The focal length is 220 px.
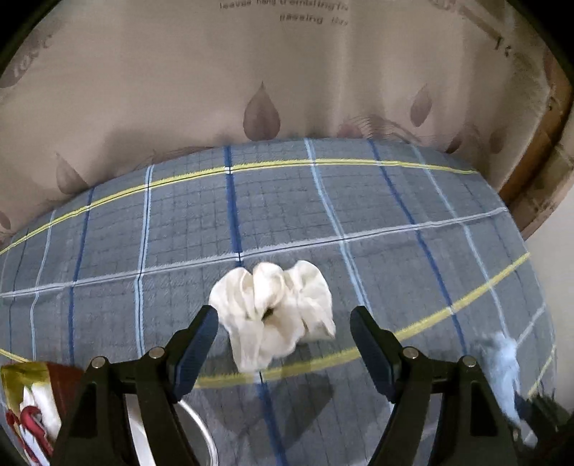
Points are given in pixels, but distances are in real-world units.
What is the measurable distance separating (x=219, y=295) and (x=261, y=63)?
23.3cm

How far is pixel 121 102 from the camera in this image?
0.505 feet

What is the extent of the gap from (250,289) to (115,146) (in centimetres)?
24.7

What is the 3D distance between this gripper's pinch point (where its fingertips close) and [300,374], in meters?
0.07

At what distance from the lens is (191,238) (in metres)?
0.21

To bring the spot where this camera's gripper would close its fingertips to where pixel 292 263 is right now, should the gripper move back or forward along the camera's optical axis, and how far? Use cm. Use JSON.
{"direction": "forward", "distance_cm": 7.2}

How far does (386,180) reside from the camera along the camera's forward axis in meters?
0.27

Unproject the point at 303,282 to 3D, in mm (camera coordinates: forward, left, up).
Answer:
(166, -15, -27)

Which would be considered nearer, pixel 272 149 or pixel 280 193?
pixel 280 193

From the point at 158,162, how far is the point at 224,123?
0.330 feet

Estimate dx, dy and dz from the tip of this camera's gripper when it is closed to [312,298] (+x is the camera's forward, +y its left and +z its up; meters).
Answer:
(0.028, -0.022, -0.003)

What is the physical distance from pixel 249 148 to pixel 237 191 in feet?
0.22

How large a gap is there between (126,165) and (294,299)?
0.27m

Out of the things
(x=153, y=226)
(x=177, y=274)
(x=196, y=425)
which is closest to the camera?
(x=196, y=425)

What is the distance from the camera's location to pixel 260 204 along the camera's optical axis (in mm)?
233

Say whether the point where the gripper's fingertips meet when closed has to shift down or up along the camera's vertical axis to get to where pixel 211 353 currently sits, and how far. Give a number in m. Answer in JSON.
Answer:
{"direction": "down", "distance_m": 0.052}

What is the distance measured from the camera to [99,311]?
0.16 m

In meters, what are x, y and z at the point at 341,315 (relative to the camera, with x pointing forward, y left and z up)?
(0.181, -0.051, -0.060)

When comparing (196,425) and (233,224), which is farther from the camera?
(233,224)

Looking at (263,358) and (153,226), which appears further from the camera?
(153,226)

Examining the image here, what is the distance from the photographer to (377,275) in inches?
7.96

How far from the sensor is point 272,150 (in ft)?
0.86

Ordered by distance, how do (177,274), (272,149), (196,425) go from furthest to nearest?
(272,149) > (177,274) > (196,425)

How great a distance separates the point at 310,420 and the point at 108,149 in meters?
0.36

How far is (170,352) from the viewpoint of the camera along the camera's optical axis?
0.07m

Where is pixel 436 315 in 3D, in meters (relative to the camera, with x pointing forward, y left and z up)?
(0.181, -0.159, -0.071)

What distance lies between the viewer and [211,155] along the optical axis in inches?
9.76
